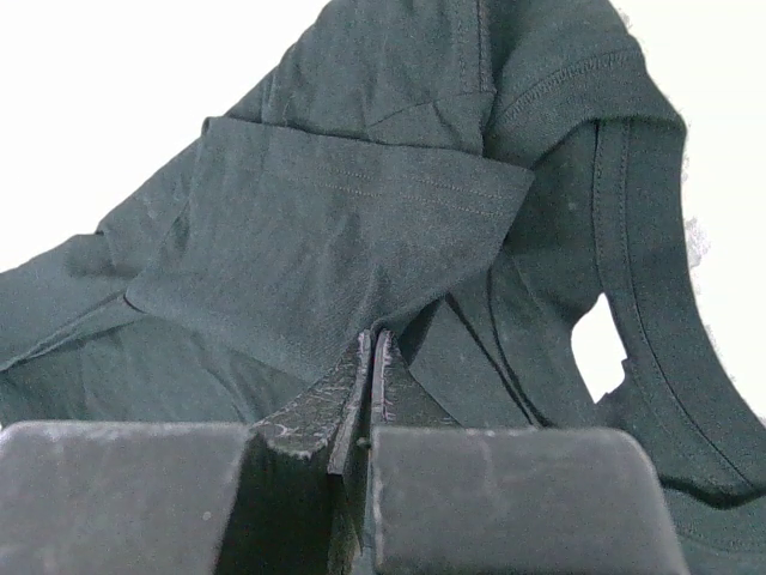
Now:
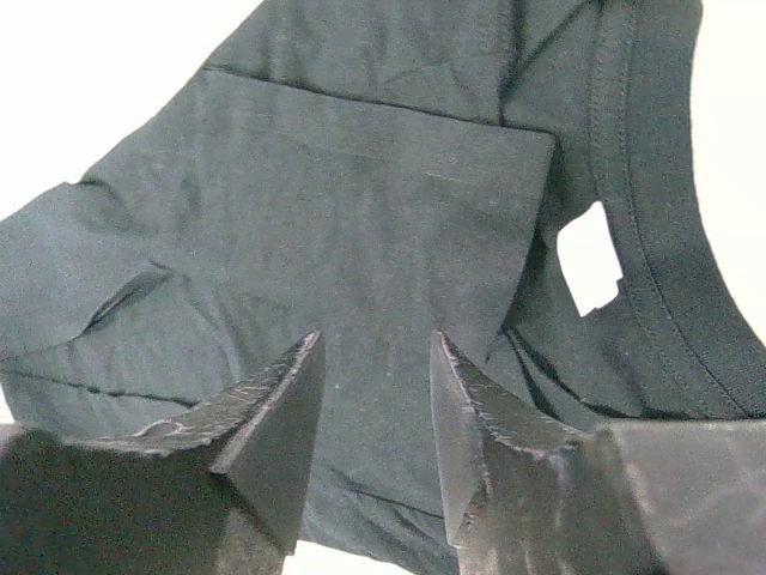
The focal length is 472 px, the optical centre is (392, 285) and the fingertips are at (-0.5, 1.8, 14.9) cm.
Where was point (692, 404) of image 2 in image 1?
[697, 471]
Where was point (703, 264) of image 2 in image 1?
[699, 341]
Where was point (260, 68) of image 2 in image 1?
[258, 115]
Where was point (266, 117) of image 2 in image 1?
[258, 157]
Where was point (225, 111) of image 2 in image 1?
[221, 153]
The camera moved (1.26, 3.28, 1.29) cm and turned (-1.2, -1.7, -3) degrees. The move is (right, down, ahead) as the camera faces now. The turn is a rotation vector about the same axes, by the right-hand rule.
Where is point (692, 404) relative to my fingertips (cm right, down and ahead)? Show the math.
Match in image 1: (697, 471)
Lens distortion: small
Without the rotation = (697, 471) rotated by (1.2, 1.7, 3) degrees = (704, 479)
Parallax in y = 479 - 404 = 75 px
Pixels from centre = 479 - 285 = 194 px
Depth = (focal length × move down - pixels from centre × move ahead) / parallax = (472 × 3.28 - 194 × 1.29) / 75 = (1548.16 - 250.26) / 75 = 1297.9 / 75 = 17.3 cm
Right of the camera = (x - centre x) × depth / focal length = (692 - 392) × 17.3 / 472 = 11.0 cm
Down from the camera = (y - centre y) × depth / focal length = (404 - 285) × 17.3 / 472 = 4.4 cm
Offset = (right, down, depth) - fingertips = (11.0, 4.4, 17.3) - (-0.5, 1.8, 14.9) = (11.5, 2.6, 2.4) cm
Would the fingertips close on that exact spot? no
